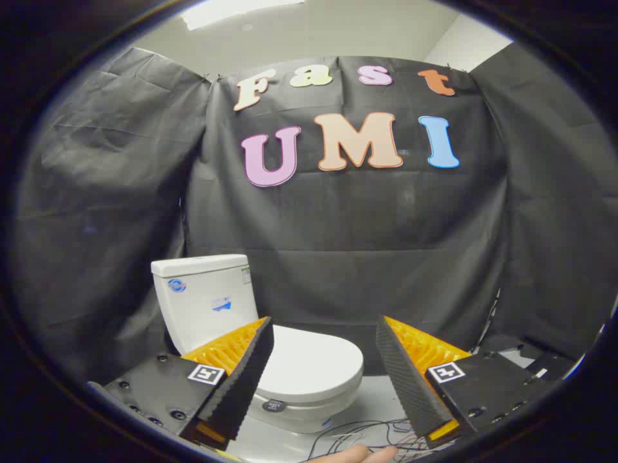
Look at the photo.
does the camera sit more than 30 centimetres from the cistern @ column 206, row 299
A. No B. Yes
B. Yes
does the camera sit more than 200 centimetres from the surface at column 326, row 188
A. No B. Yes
A. No
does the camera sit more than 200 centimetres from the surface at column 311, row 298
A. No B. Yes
A. No
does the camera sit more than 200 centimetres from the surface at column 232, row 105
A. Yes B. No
B. No
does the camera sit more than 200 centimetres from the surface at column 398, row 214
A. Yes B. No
B. No
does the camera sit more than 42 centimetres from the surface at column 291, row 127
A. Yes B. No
A. Yes
